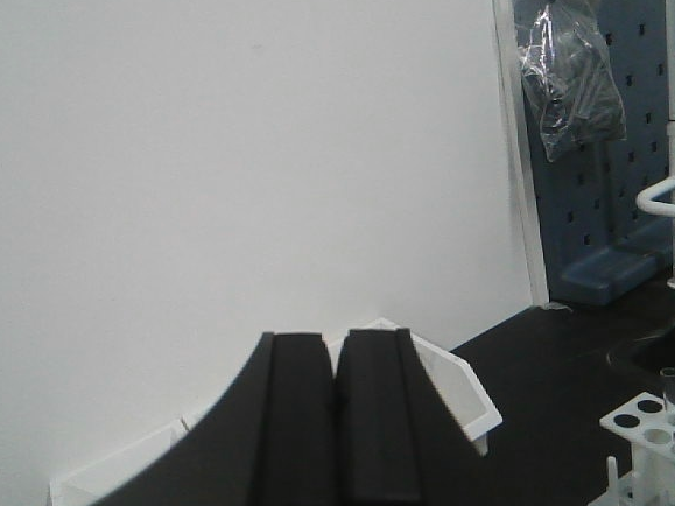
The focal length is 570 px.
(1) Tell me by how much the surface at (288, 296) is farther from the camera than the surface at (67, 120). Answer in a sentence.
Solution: The distance from the camera to the surface at (288, 296) exceeds that to the surface at (67, 120) by 17.8cm.
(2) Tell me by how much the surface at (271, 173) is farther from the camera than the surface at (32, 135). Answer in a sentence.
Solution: The distance from the camera to the surface at (271, 173) exceeds that to the surface at (32, 135) by 14.4cm.
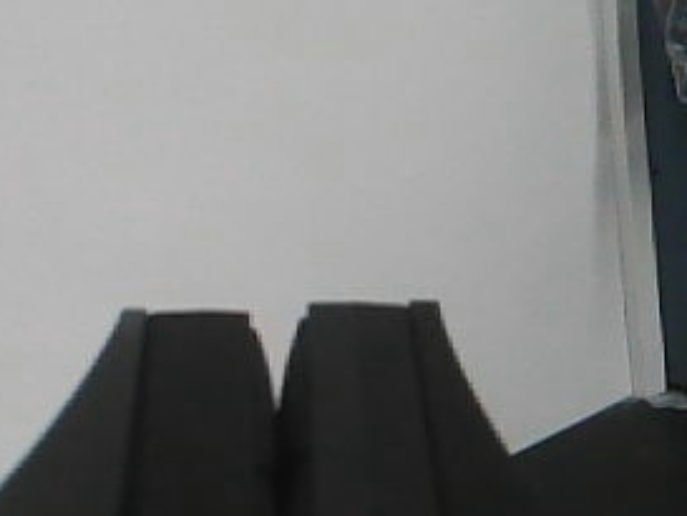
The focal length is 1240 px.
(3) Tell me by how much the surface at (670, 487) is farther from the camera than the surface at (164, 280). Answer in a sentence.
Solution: The distance from the camera to the surface at (670, 487) exceeds that to the surface at (164, 280) by 15.9cm.
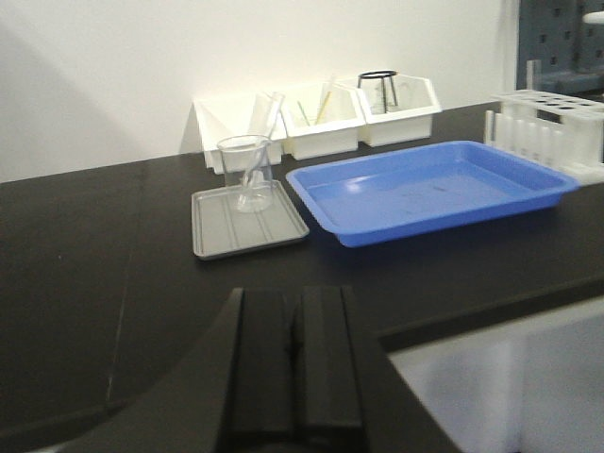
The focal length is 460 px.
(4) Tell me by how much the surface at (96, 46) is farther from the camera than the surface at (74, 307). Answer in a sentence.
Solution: The distance from the camera to the surface at (96, 46) exceeds that to the surface at (74, 307) by 45.4cm.
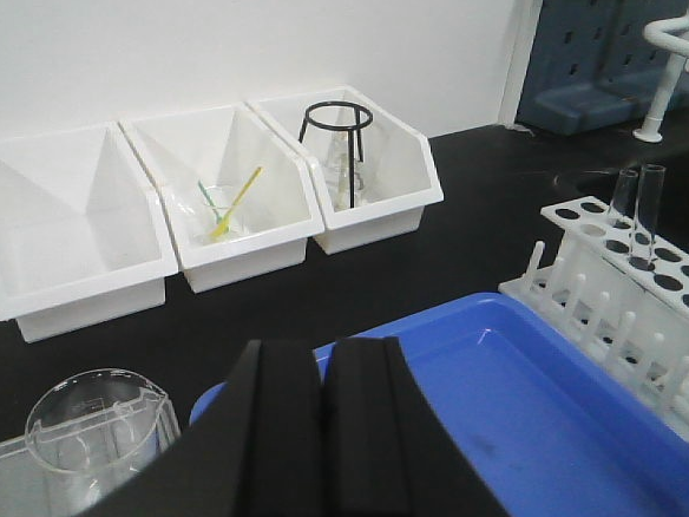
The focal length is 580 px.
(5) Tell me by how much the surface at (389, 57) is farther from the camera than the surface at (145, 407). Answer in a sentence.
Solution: The distance from the camera to the surface at (389, 57) exceeds that to the surface at (145, 407) by 45.0cm.
